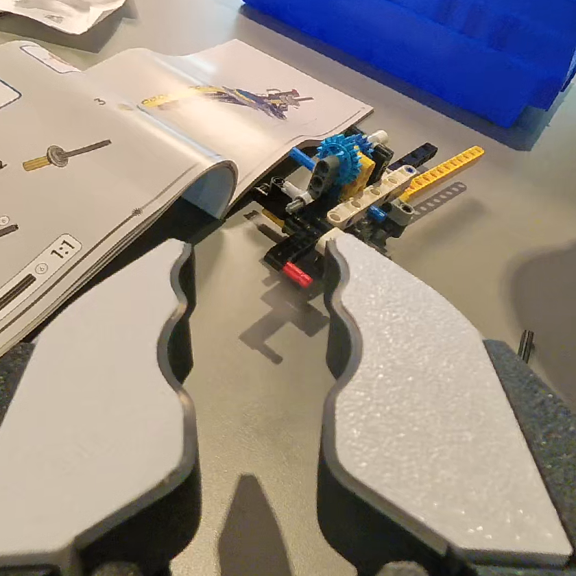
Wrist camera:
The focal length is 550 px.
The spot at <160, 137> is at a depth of 9 in.
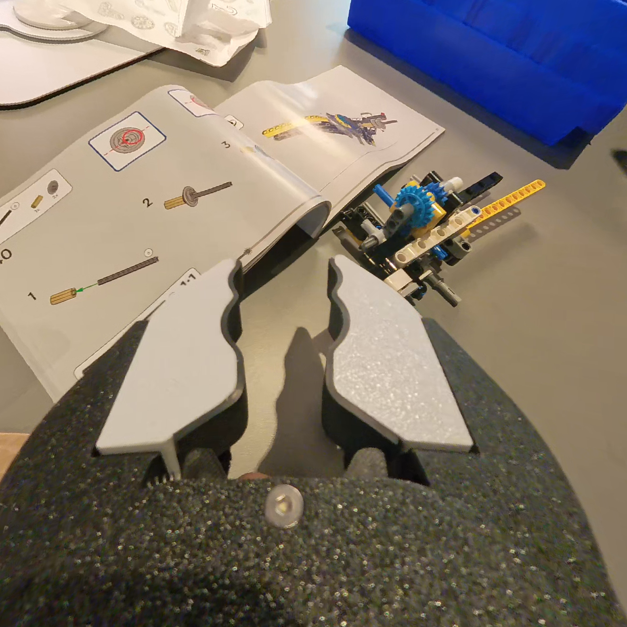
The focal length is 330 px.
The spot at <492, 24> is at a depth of 11 in.
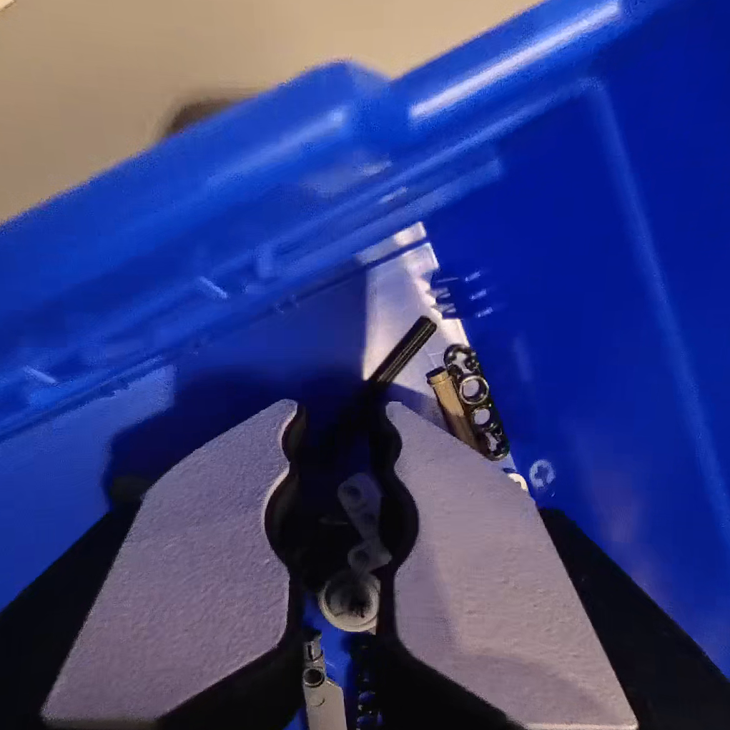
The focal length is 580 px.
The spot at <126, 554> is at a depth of 3 in.
